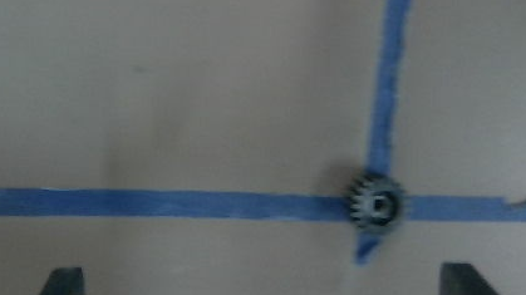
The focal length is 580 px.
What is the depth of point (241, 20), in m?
0.210
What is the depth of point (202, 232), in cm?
21.4
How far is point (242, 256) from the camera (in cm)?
21.7
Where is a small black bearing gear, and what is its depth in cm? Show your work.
Position in the image: (375, 197)
Endpoints: (346, 197), (405, 211)
Apparent size = √((405 - 346)² + (211 - 197)²) = 61 px
Physical size ≈ 2.4 cm
Depth = focal length × physical size / apparent size = 580 × 2.4 / 61 = 22.8 cm
